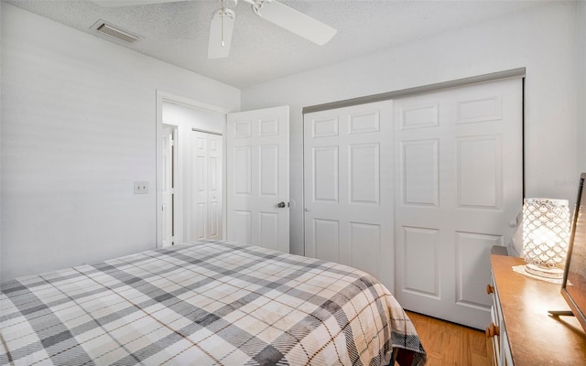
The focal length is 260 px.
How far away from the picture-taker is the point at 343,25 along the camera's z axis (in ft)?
6.48

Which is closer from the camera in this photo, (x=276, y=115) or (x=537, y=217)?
(x=537, y=217)

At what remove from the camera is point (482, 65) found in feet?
6.43

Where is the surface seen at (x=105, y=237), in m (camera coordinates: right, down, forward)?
(-1.54, 0.45, 2.14)

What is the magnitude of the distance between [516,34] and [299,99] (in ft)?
6.00

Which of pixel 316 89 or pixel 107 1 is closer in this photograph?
pixel 107 1

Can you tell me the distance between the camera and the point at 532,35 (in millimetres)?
1790

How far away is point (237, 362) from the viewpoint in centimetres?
72

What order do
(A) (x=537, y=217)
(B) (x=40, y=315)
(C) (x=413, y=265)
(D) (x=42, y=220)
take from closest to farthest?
(B) (x=40, y=315)
(A) (x=537, y=217)
(D) (x=42, y=220)
(C) (x=413, y=265)

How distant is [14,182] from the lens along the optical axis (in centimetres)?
172

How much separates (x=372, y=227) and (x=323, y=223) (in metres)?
0.51

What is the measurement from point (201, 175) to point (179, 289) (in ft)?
11.0

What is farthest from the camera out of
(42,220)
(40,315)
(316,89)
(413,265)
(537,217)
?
(316,89)

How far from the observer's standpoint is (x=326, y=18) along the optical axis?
1.90m

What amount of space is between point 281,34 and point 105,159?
5.78ft

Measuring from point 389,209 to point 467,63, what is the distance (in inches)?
50.9

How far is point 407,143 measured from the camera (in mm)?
2266

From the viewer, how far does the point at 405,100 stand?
90.4 inches

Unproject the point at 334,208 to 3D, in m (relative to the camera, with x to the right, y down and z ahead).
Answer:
(0.42, 0.26, 2.65)

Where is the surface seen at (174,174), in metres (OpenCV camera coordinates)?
(-1.85, -0.14, 4.06)

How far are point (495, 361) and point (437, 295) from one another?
1.10 m

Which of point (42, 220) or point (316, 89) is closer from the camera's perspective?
point (42, 220)

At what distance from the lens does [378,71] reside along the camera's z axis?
7.86 feet
